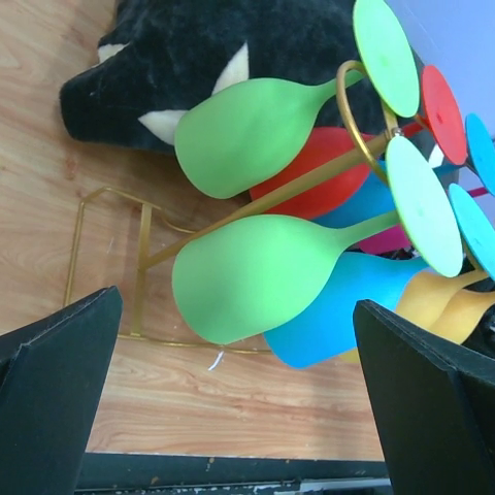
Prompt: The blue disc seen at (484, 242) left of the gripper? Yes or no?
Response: no

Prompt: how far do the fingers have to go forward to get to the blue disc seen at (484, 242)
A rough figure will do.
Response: Estimated 0.09 meters.

